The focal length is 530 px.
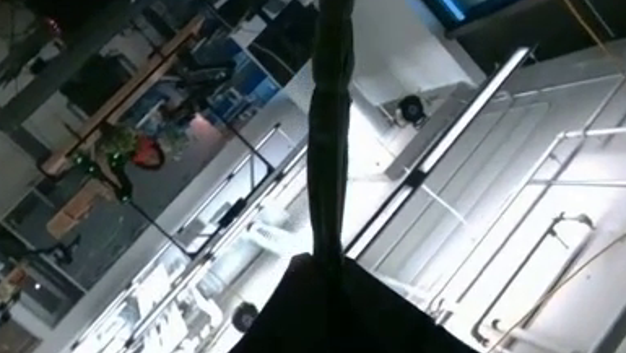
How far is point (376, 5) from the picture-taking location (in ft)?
15.016

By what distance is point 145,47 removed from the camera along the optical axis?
3.039 m

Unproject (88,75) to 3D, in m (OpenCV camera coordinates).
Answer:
(-1.266, -0.568, 2.916)

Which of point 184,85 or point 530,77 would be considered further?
point 530,77

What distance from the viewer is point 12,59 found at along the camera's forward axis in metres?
2.746

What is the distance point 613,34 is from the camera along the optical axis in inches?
161.49

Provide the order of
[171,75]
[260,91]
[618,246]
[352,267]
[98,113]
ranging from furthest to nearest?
[260,91], [171,75], [98,113], [618,246], [352,267]

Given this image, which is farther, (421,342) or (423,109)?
(423,109)

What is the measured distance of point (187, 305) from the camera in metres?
3.948

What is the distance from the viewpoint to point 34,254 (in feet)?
12.130

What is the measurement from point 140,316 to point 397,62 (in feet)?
9.969

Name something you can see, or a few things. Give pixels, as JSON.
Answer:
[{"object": "thin green stem", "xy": [332, 88]}]

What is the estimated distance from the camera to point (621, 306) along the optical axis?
7.498 feet

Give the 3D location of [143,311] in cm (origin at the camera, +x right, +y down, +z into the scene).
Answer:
(-129.2, 103.0, 393.7)

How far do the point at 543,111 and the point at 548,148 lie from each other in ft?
1.681

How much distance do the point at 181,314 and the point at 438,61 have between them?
297.3 cm

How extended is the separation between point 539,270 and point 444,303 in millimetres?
551

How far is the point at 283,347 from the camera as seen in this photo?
68mm
